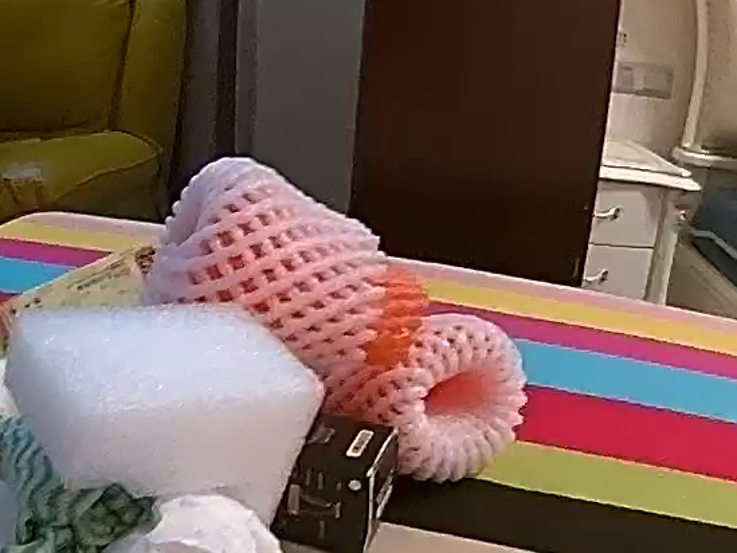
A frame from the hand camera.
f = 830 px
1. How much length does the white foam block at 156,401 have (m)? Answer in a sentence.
The longest side of the white foam block at 156,401 is approximately 0.090 m.
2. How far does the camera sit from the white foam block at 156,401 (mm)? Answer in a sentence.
The camera is separated from the white foam block at 156,401 by 215 mm.
